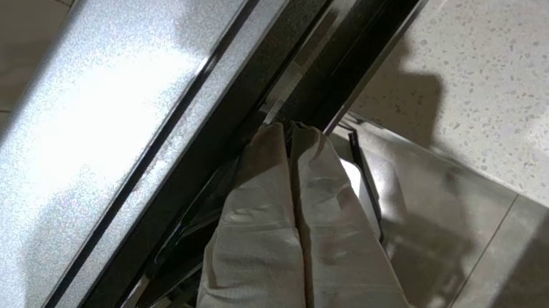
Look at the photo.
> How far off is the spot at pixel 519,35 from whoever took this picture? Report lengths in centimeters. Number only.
32.1
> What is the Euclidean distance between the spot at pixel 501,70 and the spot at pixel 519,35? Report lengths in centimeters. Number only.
2.5
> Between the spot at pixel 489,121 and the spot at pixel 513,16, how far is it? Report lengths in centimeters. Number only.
7.2
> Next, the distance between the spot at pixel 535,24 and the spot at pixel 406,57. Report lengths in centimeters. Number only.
8.4
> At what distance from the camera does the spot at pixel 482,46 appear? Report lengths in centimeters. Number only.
32.5
